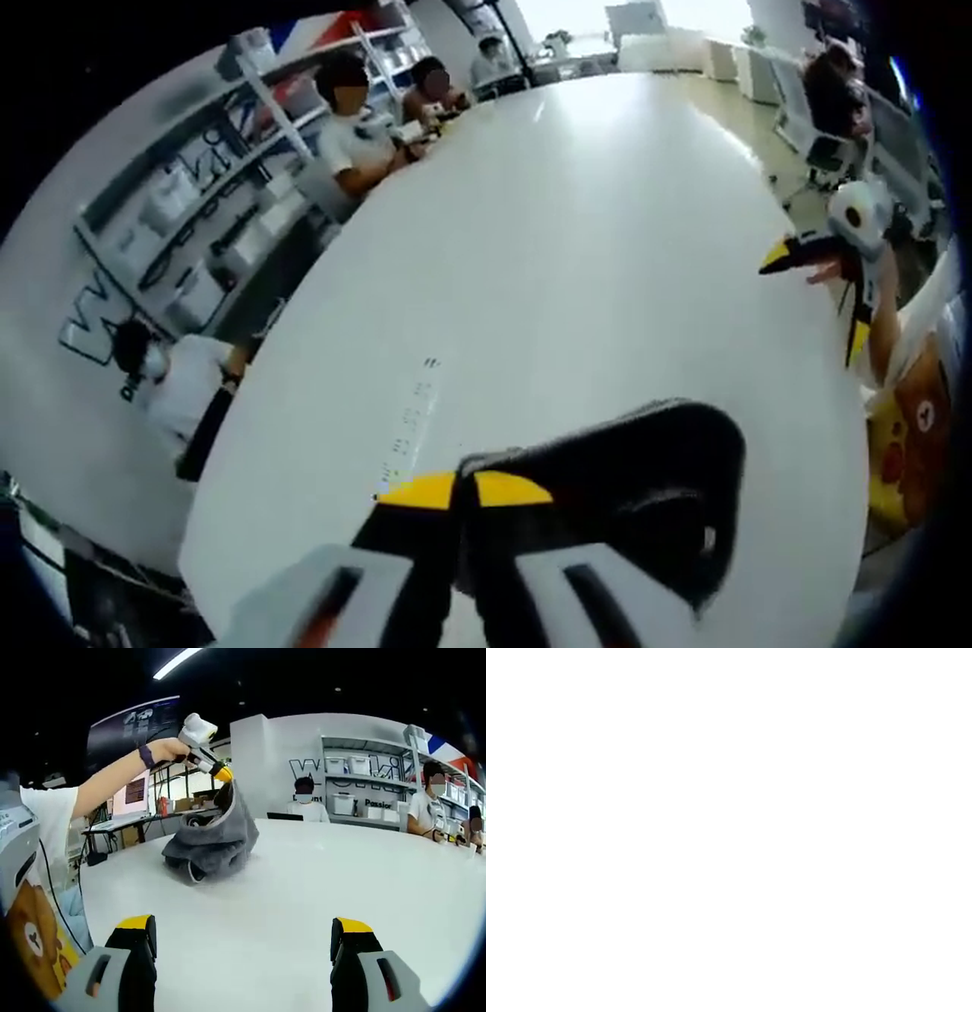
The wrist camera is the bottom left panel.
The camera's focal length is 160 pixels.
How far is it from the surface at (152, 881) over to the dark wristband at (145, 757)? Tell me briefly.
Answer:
approx 292 mm
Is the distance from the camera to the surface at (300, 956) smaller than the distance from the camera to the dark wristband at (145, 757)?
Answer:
Yes
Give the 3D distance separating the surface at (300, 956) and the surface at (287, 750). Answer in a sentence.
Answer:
That's roughly 3592 mm.
